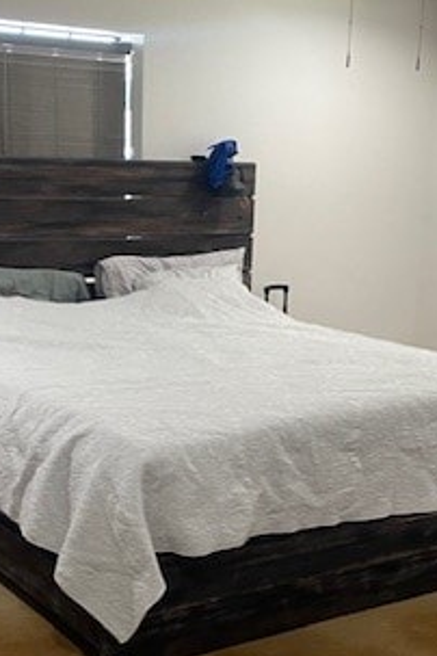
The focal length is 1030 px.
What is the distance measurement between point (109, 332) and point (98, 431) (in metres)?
1.33

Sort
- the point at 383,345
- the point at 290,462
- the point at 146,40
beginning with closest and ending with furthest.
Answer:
the point at 290,462 → the point at 383,345 → the point at 146,40

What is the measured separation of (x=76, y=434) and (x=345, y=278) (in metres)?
3.24

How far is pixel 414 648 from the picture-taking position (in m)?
3.26

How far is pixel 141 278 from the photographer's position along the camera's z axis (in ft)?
16.3

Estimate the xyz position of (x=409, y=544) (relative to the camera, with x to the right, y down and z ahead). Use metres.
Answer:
(0.69, 0.77, 3.61)

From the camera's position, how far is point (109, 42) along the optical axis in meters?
5.20

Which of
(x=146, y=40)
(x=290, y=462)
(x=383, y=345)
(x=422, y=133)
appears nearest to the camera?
(x=290, y=462)

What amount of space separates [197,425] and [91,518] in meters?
0.45

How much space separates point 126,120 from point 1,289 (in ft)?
3.89

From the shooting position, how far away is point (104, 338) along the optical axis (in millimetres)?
4276

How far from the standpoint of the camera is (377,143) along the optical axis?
608 cm

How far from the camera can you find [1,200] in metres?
4.80

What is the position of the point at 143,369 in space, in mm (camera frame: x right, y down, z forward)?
(-276, 155, 3840)

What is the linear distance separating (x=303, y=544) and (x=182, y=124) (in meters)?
2.72

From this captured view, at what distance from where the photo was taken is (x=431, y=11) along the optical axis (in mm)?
6160

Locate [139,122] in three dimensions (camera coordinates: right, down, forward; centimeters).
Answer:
(-39, -101, 527)

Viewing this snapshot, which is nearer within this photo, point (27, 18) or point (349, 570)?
point (349, 570)

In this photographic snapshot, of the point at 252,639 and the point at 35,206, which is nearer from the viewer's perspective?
the point at 252,639

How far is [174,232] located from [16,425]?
6.96 feet

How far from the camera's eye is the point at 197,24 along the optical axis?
5345mm

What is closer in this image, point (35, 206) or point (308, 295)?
point (35, 206)

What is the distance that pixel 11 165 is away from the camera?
15.7 feet
